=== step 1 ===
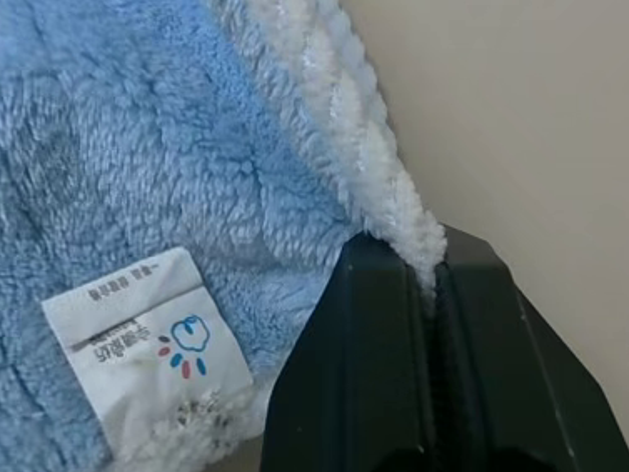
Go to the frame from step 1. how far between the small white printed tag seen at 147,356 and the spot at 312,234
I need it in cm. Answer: 2.9 centimeters.
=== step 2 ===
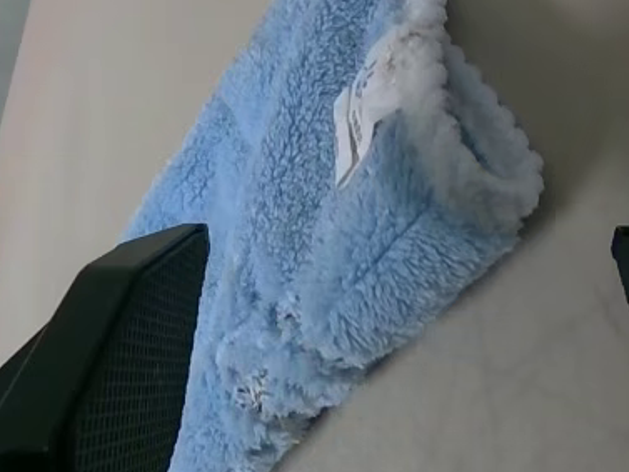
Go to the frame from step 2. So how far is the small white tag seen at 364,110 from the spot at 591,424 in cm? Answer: 5.7 centimeters.
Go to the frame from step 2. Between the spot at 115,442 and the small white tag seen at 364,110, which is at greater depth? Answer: The small white tag seen at 364,110.
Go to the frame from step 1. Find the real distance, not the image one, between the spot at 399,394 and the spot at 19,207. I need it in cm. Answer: 6.2 centimeters.
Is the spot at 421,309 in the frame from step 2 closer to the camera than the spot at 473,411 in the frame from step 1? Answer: No.
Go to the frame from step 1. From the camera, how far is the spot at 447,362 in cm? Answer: 7.0 centimeters.
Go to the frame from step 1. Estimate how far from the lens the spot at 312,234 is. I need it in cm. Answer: 9.7 centimeters.
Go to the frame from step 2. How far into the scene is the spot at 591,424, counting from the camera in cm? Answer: 9.7 centimeters.
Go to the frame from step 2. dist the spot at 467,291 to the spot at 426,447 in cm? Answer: 3.0 centimeters.
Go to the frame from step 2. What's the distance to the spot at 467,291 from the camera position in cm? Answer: 11.5 centimeters.
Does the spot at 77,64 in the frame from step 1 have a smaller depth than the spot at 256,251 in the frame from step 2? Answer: Yes.
